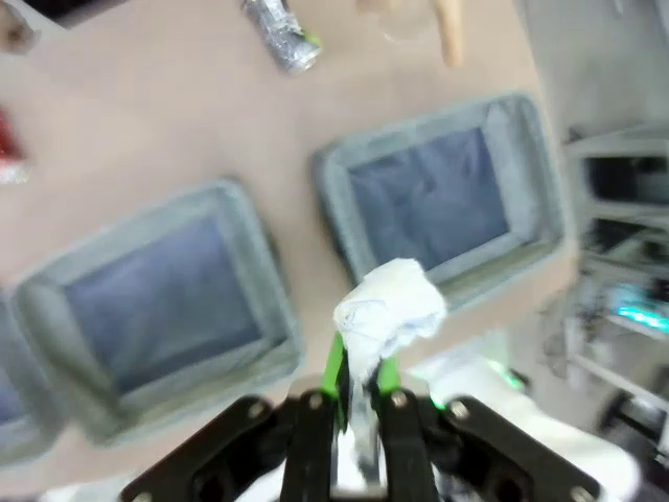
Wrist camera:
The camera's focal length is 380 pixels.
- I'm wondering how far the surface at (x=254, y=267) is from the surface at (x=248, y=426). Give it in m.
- 0.337 meters
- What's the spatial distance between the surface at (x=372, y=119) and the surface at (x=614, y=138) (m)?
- 1.367 meters
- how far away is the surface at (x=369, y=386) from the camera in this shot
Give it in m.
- 0.129 meters
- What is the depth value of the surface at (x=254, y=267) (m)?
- 0.424 meters
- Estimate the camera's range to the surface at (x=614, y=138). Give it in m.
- 1.211 meters
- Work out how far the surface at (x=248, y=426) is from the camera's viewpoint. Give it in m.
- 0.097 meters
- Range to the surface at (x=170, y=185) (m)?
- 0.396 meters
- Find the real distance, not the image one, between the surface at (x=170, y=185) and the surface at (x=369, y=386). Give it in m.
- 0.357 meters
